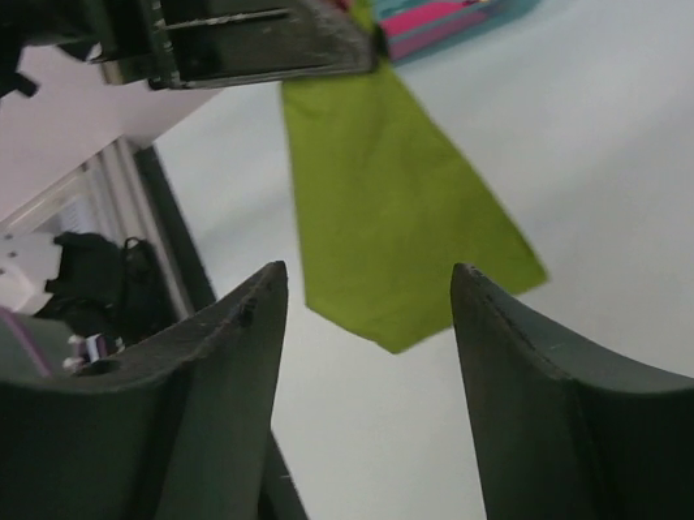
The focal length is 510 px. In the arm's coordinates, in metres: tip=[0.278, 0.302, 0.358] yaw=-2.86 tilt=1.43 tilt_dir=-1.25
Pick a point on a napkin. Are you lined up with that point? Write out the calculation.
Napkin: at (388, 206)
Spot straight below the gripper: (497, 431)
Error right in the picture ≈ -0.006 m
Error up in the picture ≈ 0.050 m
Picture right, in the arm's axes = (cos(yaw), sin(yaw)) = (cos(-2.86), sin(-2.86)) = (-0.961, -0.278)
Picture up, in the arm's axes = (-sin(yaw), cos(yaw)) = (0.278, -0.961)
Move = error right × picture right + error up × picture up = -0.006 × (-0.961, -0.278) + 0.050 × (0.278, -0.961) = (0.020, -0.046) m
New position = tip + move = (0.278, 0.302) + (0.020, -0.046) = (0.298, 0.256) m
Length of the move = √(0.020² + (-0.046)²) = 0.050 m
Lined up (within 0.02 m)? 0.050 ≥ 0.02, so no
